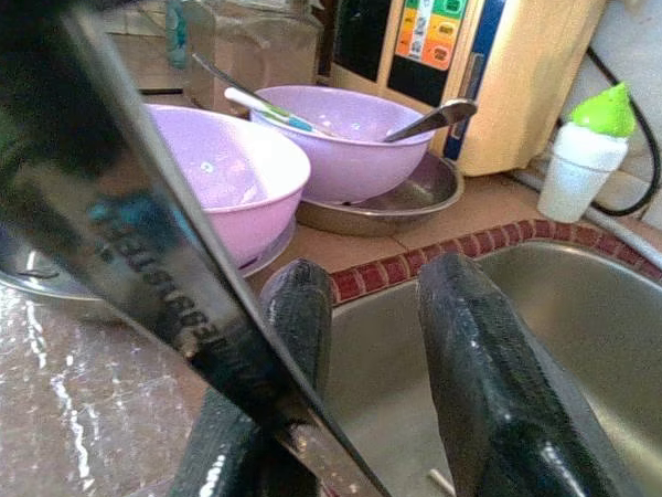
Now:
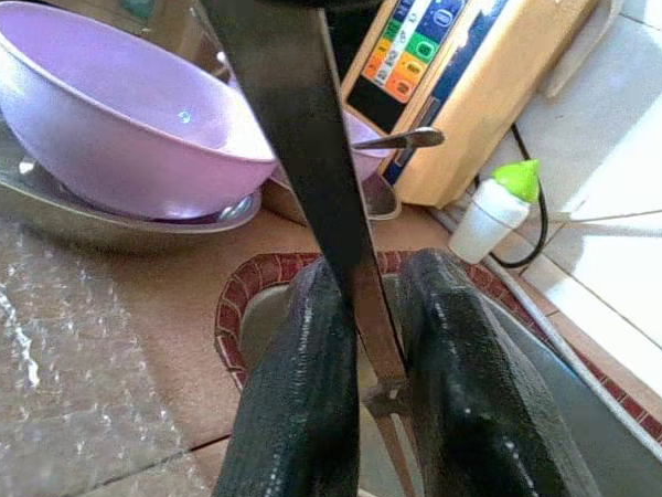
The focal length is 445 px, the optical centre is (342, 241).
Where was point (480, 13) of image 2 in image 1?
out of view
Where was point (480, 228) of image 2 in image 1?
[569, 181]
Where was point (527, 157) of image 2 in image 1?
[615, 81]
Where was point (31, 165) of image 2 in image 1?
hidden
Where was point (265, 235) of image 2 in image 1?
[317, 257]
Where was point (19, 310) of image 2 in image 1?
[75, 398]
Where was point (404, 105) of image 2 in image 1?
[446, 72]
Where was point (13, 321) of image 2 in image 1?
[70, 411]
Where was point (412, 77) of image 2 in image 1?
[447, 39]
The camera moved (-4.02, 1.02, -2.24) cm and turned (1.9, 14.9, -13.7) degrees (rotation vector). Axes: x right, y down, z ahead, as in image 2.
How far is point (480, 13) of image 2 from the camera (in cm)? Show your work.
Match in image 1: out of view, so can't triangulate
Depth ≈ 37.5 cm
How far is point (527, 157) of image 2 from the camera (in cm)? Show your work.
Match in image 1: (615, 81)
Lens distortion: small
With the camera's turn undone = (615, 81) rotated by (-1.9, -14.9, 13.7) degrees = (498, 163)
Parallax in x = 498 − 527 = -29 px
Pixels from centre = 498 − 342 = 156 px
Depth = (focal length × move right − pixels from centre × move ahead) / parallax = (445 × (-4.02) − 156 × (-2.24)) / (-29) = (-1788.9 − (-349.44)) / (-29) = -1439.46 / (-29) = 49.6 cm
